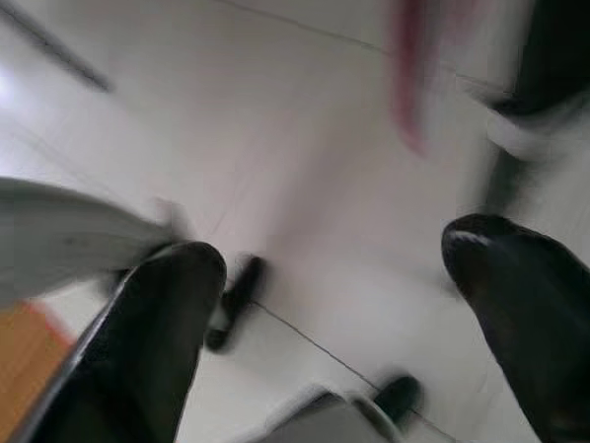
distance from camera to the spot at (165, 128)? 89.1 centimetres
distance from camera to the spot at (206, 86)? 90.7 centimetres
distance from camera to the spot at (308, 142)? 82.6 centimetres
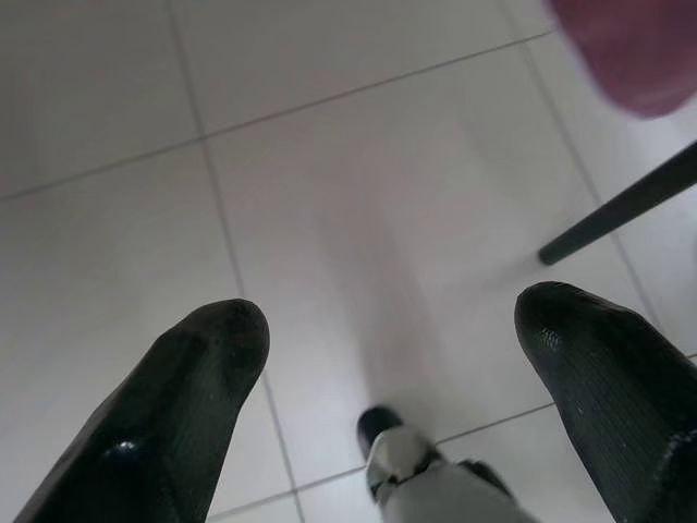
distance from camera to the spot at (264, 444)? 60.4 centimetres
distance from camera to the spot at (276, 434)? 60.7 centimetres
distance from camera to the spot at (249, 275)? 65.5 centimetres
